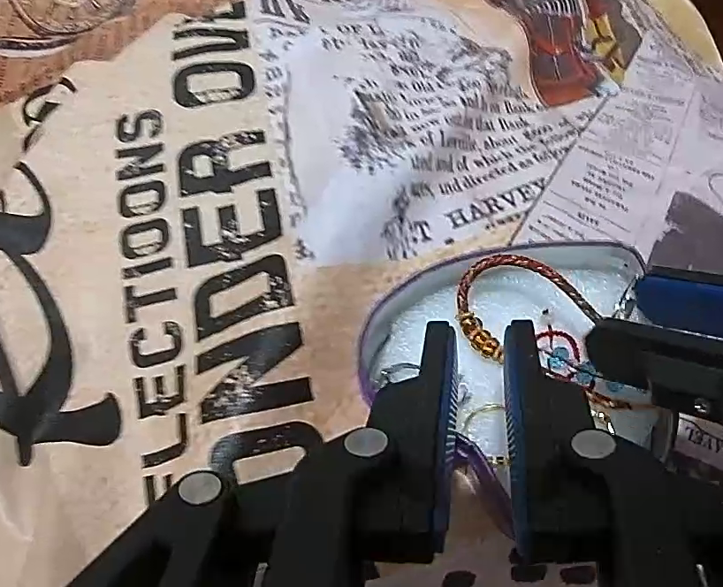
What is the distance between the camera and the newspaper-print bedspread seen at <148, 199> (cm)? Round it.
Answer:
21 centimeters
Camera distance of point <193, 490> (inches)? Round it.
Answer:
3 inches
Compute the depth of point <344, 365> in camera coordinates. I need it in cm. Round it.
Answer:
19 centimeters
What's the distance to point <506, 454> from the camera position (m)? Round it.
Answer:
0.15 meters
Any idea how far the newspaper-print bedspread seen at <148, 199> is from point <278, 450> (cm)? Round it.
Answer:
12 centimeters
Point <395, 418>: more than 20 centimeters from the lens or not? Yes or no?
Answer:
No
